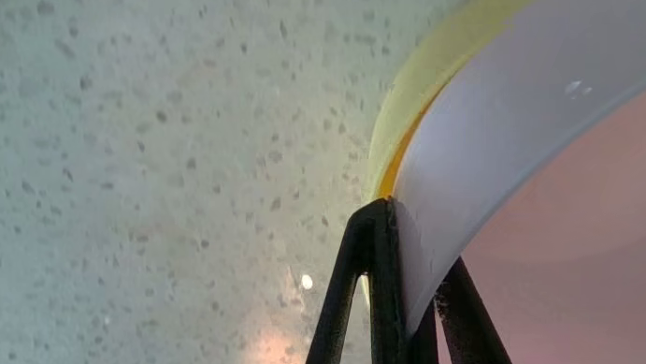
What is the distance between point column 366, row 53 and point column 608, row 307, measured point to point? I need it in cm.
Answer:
9.3cm.
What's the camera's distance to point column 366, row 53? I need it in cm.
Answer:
16.7cm.
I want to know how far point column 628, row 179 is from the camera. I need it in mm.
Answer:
150mm.
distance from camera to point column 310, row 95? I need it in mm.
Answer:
172mm.
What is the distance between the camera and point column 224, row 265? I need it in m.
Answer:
0.197m.
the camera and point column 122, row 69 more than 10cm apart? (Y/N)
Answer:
Y.
